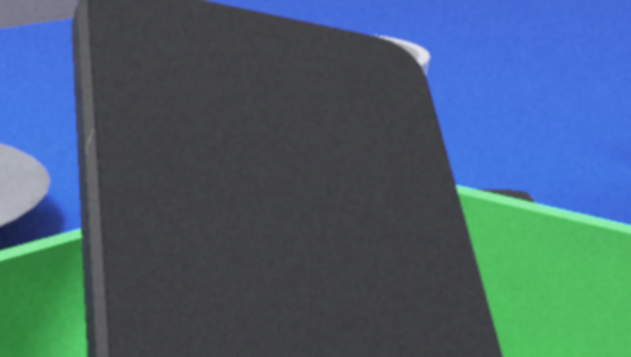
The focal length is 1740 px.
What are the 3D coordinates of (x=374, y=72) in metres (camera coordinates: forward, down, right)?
(0.357, -0.022, 0.012)

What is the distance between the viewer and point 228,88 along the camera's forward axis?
336 millimetres

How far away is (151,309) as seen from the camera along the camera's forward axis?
286 millimetres

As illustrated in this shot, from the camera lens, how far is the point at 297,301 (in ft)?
0.986

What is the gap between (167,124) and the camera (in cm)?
32.1

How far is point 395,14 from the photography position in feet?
3.763

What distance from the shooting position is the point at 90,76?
1.061ft

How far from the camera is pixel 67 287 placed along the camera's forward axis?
0.412 m

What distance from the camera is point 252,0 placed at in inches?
47.12

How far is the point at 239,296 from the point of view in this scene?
0.971 feet
